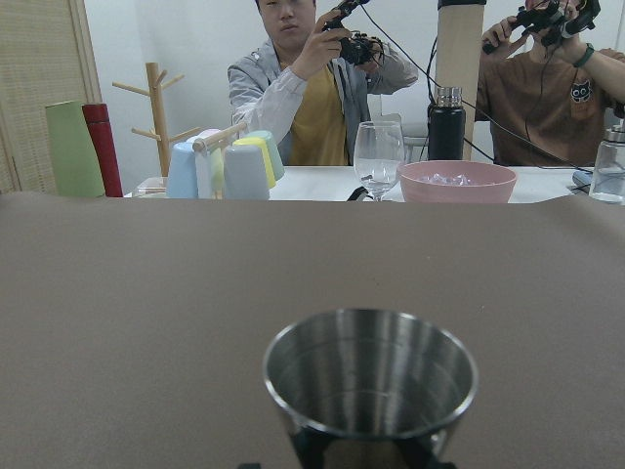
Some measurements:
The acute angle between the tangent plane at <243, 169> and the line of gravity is 9°.
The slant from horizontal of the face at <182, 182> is 83°.
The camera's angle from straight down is 69°.
